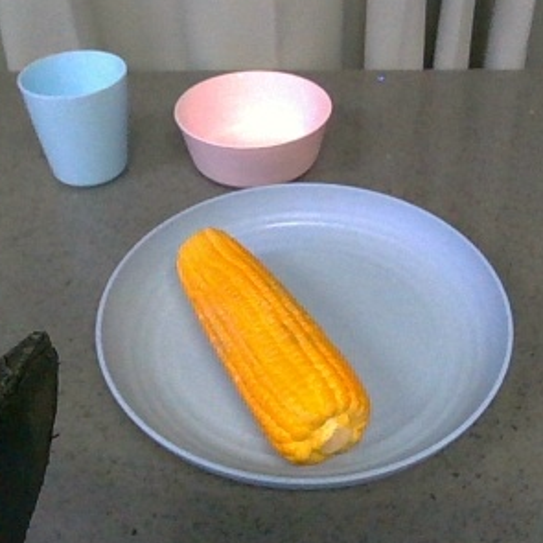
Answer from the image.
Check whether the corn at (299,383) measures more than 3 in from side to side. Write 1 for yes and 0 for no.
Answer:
0
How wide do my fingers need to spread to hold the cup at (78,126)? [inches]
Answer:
2.6
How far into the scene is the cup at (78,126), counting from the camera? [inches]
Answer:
20.4
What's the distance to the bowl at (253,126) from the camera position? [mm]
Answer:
613
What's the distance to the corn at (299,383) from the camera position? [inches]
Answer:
13.2
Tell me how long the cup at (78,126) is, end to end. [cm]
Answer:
10.5
